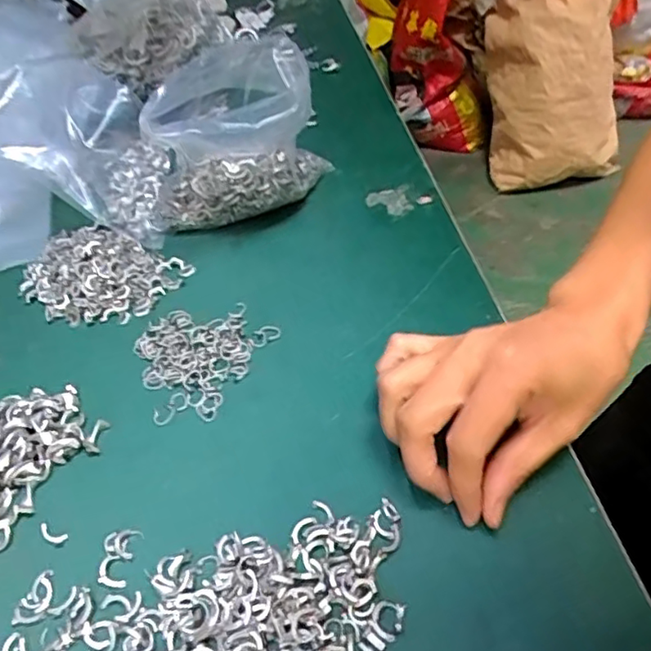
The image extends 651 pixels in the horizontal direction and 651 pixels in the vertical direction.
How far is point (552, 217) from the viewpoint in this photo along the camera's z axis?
1.548 m

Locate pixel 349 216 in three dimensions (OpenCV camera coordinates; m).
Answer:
(0.017, -0.077, 0.430)

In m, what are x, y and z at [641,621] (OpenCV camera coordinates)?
(0.126, 0.118, 0.241)

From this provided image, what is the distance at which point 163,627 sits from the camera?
252mm

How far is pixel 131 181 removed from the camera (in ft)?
1.547

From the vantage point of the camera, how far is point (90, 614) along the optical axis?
0.847ft

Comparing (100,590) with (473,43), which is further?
(473,43)

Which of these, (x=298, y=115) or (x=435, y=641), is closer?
(x=435, y=641)

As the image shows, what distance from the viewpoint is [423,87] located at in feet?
5.377

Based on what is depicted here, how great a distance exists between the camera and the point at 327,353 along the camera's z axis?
1.132 ft

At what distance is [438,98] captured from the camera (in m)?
1.694

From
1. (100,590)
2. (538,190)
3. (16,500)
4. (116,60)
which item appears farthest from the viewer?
(538,190)

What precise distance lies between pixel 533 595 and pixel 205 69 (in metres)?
0.356

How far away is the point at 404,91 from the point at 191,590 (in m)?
1.690

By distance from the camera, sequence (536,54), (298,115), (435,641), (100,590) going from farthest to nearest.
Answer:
1. (536,54)
2. (298,115)
3. (100,590)
4. (435,641)

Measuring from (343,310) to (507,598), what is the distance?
0.587 ft

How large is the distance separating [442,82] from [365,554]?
5.336ft

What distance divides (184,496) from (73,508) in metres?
0.054

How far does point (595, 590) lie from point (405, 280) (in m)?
0.198

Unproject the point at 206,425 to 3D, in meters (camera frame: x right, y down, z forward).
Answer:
(-0.063, 0.053, 0.322)

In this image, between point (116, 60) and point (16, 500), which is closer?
point (16, 500)

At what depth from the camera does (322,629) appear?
24.5 cm

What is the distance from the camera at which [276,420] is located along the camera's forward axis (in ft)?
1.055
